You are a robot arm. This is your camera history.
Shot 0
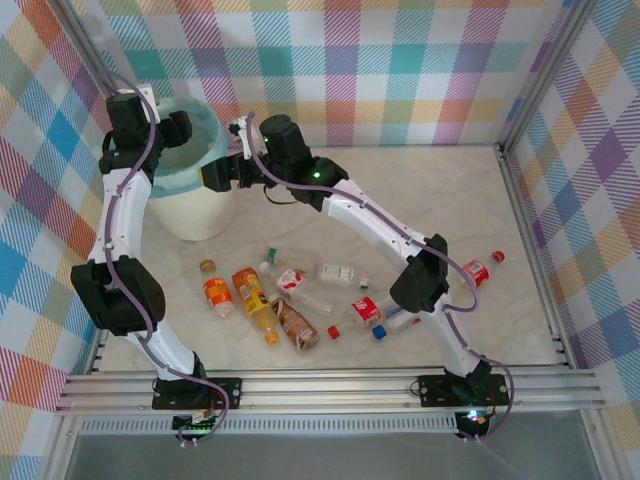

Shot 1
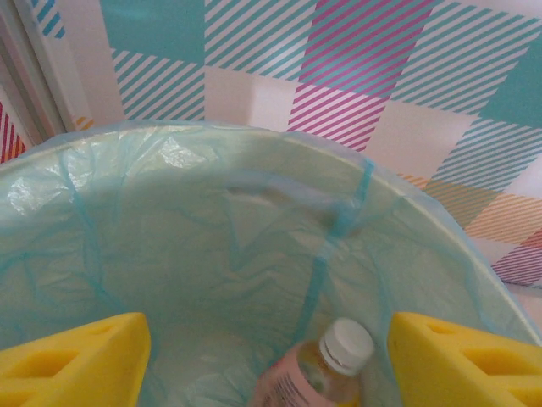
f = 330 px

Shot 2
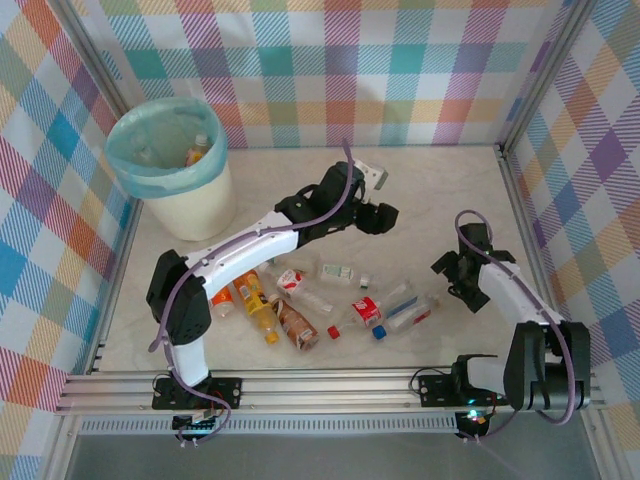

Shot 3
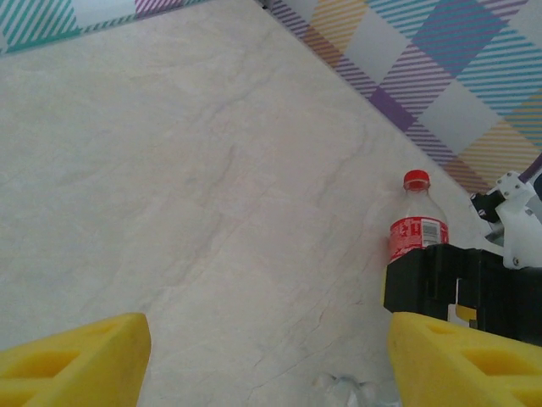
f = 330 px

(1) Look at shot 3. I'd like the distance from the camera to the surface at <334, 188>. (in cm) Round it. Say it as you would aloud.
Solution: forty-two centimetres
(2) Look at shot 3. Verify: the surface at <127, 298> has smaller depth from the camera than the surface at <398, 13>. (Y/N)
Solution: Y
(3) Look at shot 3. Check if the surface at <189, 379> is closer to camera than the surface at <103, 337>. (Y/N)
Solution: N
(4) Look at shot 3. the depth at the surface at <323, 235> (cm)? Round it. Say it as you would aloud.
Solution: thirty-nine centimetres
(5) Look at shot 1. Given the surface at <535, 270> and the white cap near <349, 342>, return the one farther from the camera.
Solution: the surface at <535, 270>
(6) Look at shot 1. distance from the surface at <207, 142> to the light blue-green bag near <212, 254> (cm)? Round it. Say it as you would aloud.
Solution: nine centimetres
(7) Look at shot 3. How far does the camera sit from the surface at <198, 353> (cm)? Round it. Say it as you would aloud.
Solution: twenty-nine centimetres
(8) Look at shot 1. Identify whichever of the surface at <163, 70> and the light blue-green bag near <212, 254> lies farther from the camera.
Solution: the surface at <163, 70>
